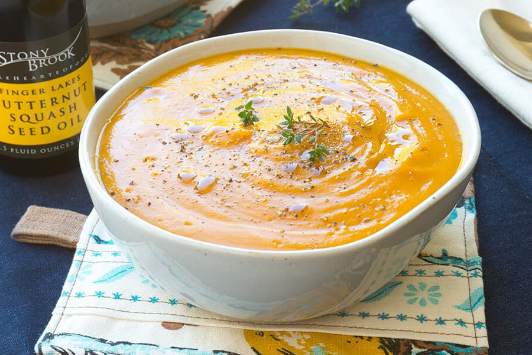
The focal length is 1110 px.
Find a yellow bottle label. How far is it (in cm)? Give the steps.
Position in the image: (32, 92)
Endpoints: (3, 154), (84, 18)
Apparent span = √((84 - 3)² + (154 - 18)²) = 158 px
Real span ≈ 7.1 cm
Depth = focal length × real span / apparent span = 1110 × 7.1 / 158 = 49.9 cm
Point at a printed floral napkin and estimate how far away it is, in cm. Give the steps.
Position in the image: (314, 350)
Endpoints: (49, 321), (485, 332)
Apparent span = √((485 - 49)² + (332 - 321)²) = 436 px
Real span ≈ 16.7 cm
Depth = focal length × real span / apparent span = 1110 × 16.7 / 436 = 42.5 cm
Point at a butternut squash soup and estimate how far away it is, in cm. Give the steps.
Position in the image: (276, 148)
Endpoints: (97, 157), (460, 142)
Apparent span = √((460 - 97)² + (157 - 142)²) = 363 px
Real span ≈ 14.5 cm
Depth = focal length × real span / apparent span = 1110 × 14.5 / 363 = 44.3 cm
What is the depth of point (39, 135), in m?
0.510
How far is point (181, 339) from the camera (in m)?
0.425
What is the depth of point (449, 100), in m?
0.468
